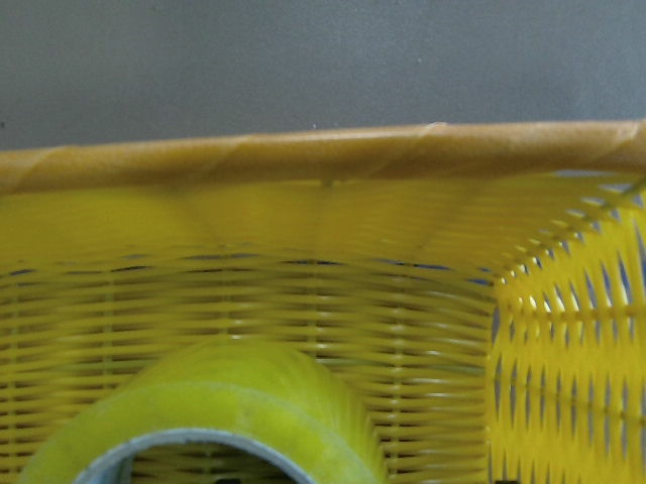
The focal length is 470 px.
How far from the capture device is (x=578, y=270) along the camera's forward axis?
0.440ft

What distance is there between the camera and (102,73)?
0.586 ft

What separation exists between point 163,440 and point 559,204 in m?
0.12

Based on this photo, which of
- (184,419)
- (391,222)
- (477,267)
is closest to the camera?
(184,419)

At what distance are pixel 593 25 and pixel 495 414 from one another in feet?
0.48

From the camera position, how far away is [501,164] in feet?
0.36

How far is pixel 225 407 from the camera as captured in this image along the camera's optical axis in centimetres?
11.6

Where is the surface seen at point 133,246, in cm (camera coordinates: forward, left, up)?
(15.2, 6.2, -0.2)

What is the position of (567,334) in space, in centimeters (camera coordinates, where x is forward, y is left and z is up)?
(14.0, -7.3, -2.8)

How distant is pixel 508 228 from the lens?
13.7 centimetres

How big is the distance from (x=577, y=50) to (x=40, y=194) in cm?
18.3

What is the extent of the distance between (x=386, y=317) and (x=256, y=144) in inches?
3.35

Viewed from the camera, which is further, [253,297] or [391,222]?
[253,297]

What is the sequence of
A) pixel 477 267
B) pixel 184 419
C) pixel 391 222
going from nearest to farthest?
pixel 184 419, pixel 391 222, pixel 477 267

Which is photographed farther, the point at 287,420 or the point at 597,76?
the point at 597,76

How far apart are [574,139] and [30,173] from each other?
126mm

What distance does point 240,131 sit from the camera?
0.580ft

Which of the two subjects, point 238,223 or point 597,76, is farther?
point 597,76

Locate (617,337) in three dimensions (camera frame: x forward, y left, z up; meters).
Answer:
(0.126, -0.079, -0.026)

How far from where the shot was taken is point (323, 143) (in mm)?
107

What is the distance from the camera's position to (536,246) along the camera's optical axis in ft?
0.47

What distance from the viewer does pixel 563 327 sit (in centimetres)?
14.1

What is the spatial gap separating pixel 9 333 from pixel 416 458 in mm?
153
